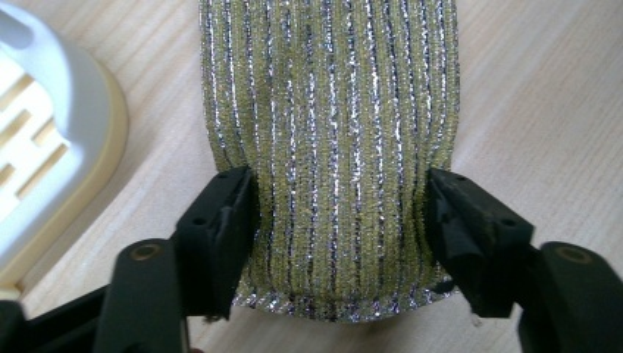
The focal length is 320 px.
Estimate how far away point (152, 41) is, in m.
0.118
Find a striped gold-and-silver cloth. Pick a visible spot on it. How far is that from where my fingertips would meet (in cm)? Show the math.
Where the fingertips would meet: at (340, 194), depth ≈ 11.2 cm
Striped gold-and-silver cloth: at (331, 71), depth ≈ 9.3 cm
Forward = object depth - fingertip depth = 9.3 - 11.2 = -1.9 cm
Right of the fingertips ≈ -0.4 cm
Down from the fingertips ≈ -3.7 cm
Total distance = √(forward² + right² + down²) = √((-1.9)² + (-0.4)² + (-3.7)²) = 4.2 cm
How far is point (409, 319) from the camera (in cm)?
10.5
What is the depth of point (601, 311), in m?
0.049
